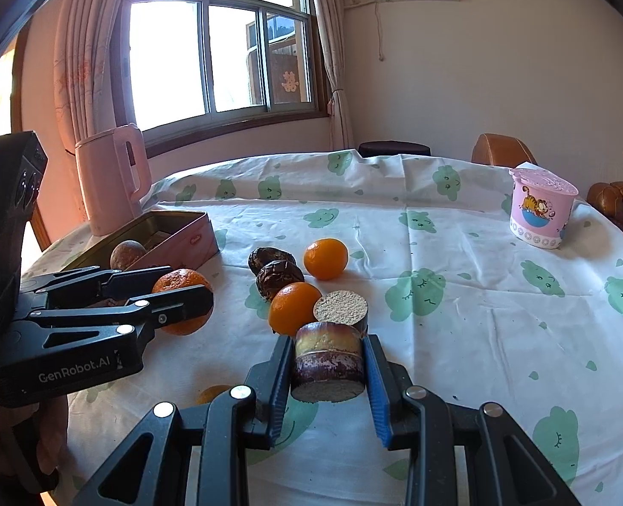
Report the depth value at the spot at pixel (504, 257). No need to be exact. approximately 9 inches
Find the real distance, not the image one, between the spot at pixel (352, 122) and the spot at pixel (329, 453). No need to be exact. approximately 106 inches
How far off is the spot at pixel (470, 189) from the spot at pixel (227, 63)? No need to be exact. approximately 69 inches
